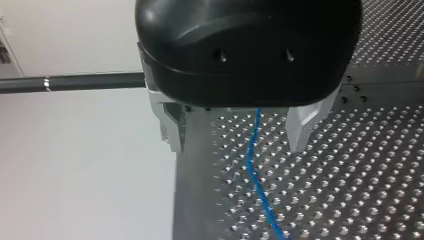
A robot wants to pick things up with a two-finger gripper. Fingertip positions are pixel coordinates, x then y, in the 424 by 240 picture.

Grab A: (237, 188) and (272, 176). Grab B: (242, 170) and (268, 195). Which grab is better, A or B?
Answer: A

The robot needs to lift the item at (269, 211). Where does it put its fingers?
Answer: [[238, 159], [260, 160]]

